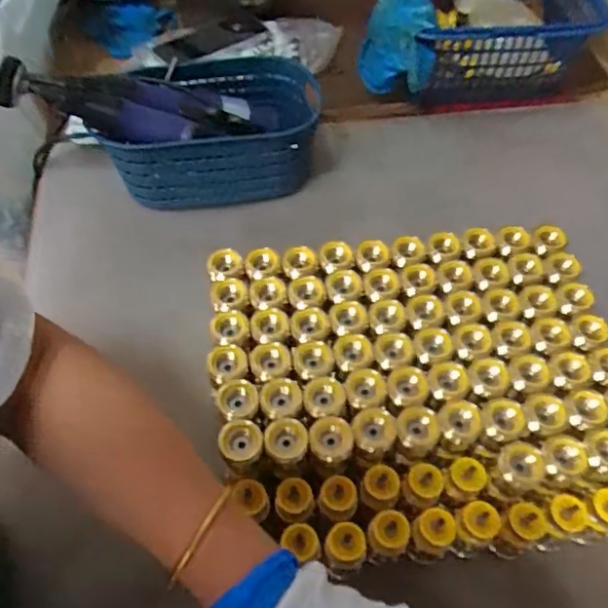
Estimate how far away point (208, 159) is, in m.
0.597
